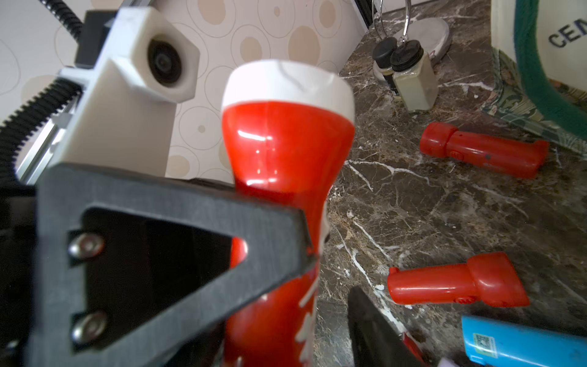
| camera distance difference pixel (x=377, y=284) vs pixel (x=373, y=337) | 22.7 centimetres |
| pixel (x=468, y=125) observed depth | 30.5 centimetres |
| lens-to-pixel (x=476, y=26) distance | 36.3 centimetres |
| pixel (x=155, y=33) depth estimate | 9.6 centimetres |
